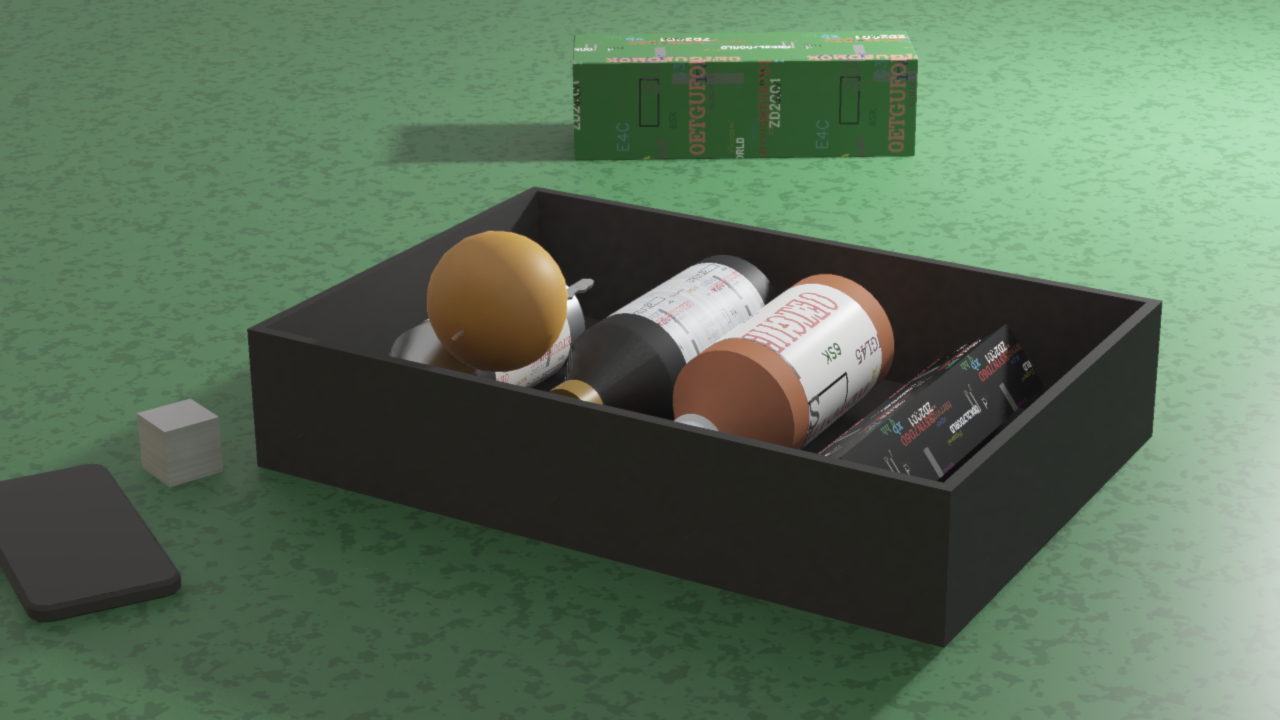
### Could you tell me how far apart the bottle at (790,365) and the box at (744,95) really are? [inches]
21.5 inches

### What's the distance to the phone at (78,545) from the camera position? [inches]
45.0 inches

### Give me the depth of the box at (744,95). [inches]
66.8 inches

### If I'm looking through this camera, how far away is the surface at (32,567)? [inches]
44.2 inches

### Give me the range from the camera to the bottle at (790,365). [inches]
46.5 inches

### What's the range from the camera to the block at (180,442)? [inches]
47.9 inches

